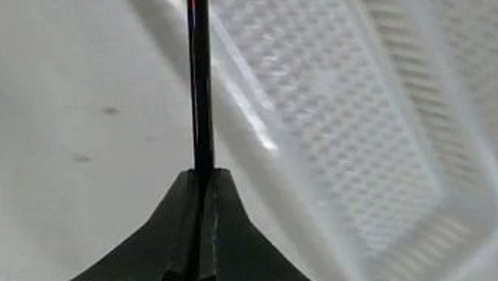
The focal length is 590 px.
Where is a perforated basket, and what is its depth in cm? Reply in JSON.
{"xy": [353, 96], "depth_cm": 32.2}
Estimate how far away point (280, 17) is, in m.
0.295
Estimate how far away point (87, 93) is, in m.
0.274
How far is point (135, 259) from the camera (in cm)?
8.9
